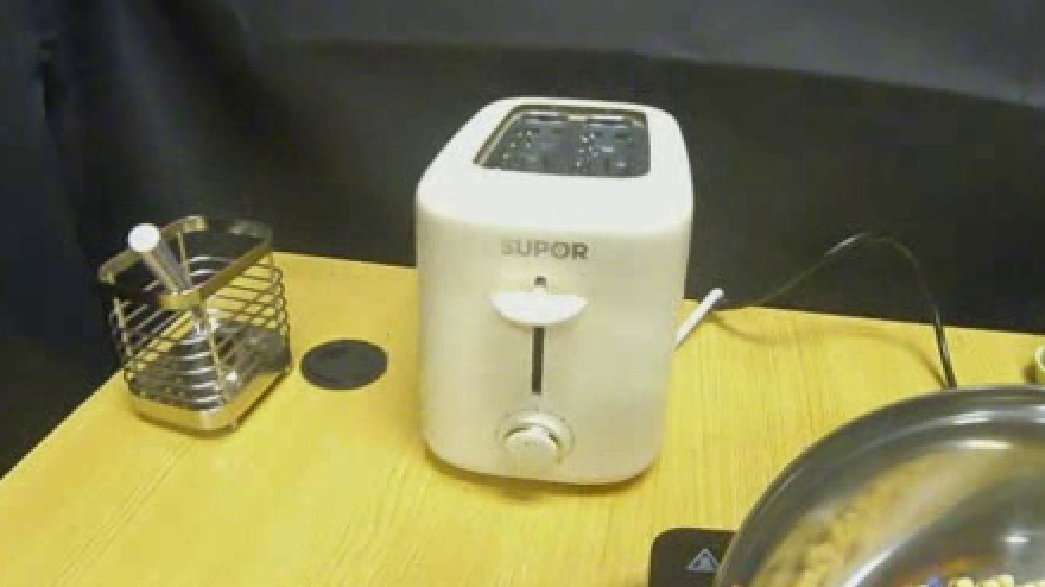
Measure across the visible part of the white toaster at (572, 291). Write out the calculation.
Physical size ≈ 10.9 cm
Edges: (418, 281), (683, 299)
Apparent size = sqrt((683 - 418)^2 + (299 - 281)^2) = 266 px
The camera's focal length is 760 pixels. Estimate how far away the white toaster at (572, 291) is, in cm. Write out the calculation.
Depth = focal length * physical size / apparent size = 760 * 10.9 / 266 = 31.1 cm
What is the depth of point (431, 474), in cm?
35.3
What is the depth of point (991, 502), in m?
0.241
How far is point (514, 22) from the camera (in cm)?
53.3
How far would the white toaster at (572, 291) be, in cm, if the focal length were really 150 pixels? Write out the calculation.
Depth = focal length * physical size / apparent size = 150 * 10.9 / 266 = 6.1 cm
